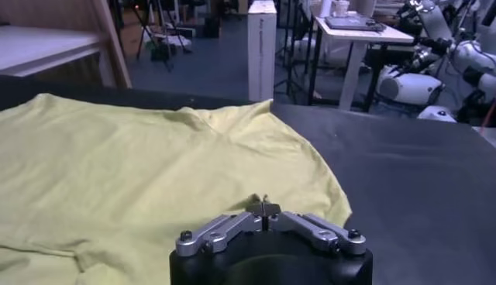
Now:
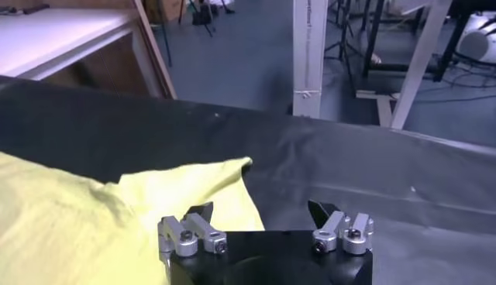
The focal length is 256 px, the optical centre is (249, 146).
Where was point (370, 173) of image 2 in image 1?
[307, 128]
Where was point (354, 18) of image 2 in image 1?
[298, 63]
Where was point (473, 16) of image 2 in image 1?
[385, 67]
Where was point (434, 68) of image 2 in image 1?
[361, 103]
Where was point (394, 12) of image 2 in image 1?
[329, 61]
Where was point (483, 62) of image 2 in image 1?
[397, 101]
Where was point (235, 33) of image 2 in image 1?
[193, 70]
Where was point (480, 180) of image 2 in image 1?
[374, 130]
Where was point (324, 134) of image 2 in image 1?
[275, 109]
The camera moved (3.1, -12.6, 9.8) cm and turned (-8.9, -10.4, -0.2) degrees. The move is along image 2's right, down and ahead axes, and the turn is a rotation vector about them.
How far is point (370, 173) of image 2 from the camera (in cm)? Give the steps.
Match in image 1: (307, 128)
Lens distortion: small
With the camera's turn undone = (307, 128) rotated by (8.9, 10.4, 0.2) degrees = (361, 85)
Shift in y = 85 − 173 = -88 px
Pixels from centre = 85 − 146 = -61 px
Depth = (focal length × move down − pixels from centre × move ahead) / shift = (256 × (-12.6) − (-61) × 9.8) / (-88) = (-3225.6 − (-597.8)) / (-88) = -2627.8 / (-88) = 29.9 cm
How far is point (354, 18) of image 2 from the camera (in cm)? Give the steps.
Match in image 1: (298, 63)
Lens distortion: small
With the camera's turn undone = (298, 63) rotated by (8.9, 10.4, 0.2) degrees = (354, 10)
Shift in y = 10 − 18 = -8 px, too small to triangulate
Estimated depth ≈ 291.5 cm
